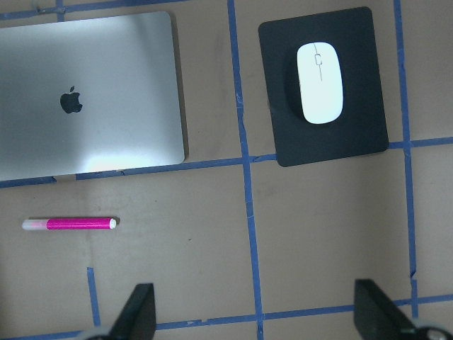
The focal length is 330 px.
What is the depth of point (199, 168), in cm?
48.4
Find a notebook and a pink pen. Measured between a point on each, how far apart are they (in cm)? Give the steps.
Notebook: at (90, 99), depth: about 47.1 cm
Pink pen: at (96, 222), depth: about 47.8 cm
Offset across the image: about 17.7 cm
Depth offset = 47.8 - 47.1 = 0.7 cm
Total distance = sqrt(offset across the image^2 + depth offset^2) = sqrt(17.7^2 + 0.7^2) = 17.7 cm
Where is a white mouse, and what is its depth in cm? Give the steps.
Position in the image: (318, 65)
Opposite edges: (316, 43), (325, 123)
Apparent span = sqrt((325 - 316)^2 + (123 - 43)^2) = 81 px
Actual span: about 11.2 cm
Depth = focal length * actual span / apparent span = 330 * 11.2 / 81 = 45.6 cm
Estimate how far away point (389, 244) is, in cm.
49.5
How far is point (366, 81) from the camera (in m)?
0.48
